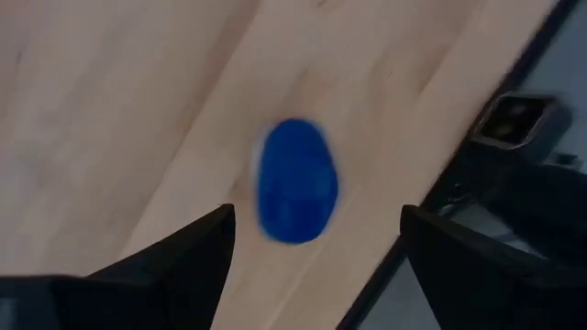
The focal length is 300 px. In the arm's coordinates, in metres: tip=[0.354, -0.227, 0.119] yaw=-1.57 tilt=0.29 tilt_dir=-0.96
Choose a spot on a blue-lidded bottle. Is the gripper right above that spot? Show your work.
Blue-lidded bottle: pixel (295, 180)
Going straight down, the gripper lands at: (302, 197)
Error right in the image ≈ -0.003 m
Error up in the image ≈ 0.008 m
Image right, in the arm's axes = (cos(yaw), sin(yaw)) = (cos(-1.57), sin(-1.57)) = (0.001, -1.000)
Image up, in the arm's axes = (-sin(yaw), cos(yaw)) = (1.000, 0.001)
Move = error right × image right + error up × image up = -0.003 × (0.001, -1.000) + 0.008 × (1.000, 0.001) = (0.008, 0.003) m
Target = tip + move = (0.354, -0.227) + (0.008, 0.003) = (0.362, -0.224) m
Length of the move = √(0.008² + 0.003²) = 0.009 m
Lined up (within 0.02 m)? 0.009 < 0.02, so yes
